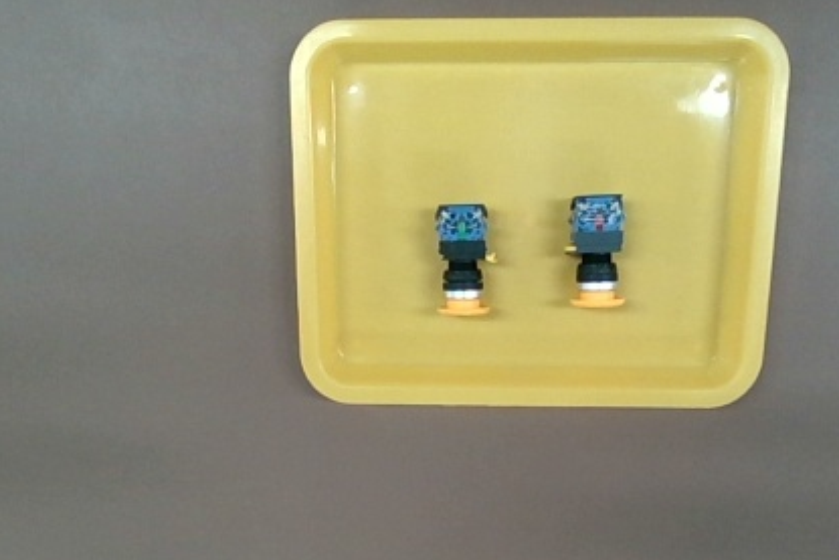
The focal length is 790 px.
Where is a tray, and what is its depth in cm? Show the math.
Location: (516, 118)
Edge pixels: (296, 212), (775, 212)
Apparent size = 775 - 296 = 479 px
Real size ≈ 33.2 cm
Depth = focal length * real size / apparent size = 790 * 33.2 / 479 = 54.8 cm
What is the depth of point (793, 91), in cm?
54.0
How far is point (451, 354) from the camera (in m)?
0.596
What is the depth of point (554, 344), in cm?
59.0
